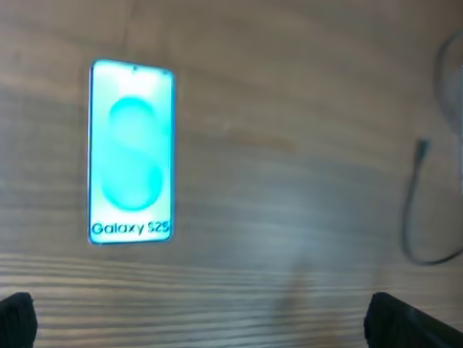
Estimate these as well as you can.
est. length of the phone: 146 mm
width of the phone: 69 mm
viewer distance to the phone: 279 mm
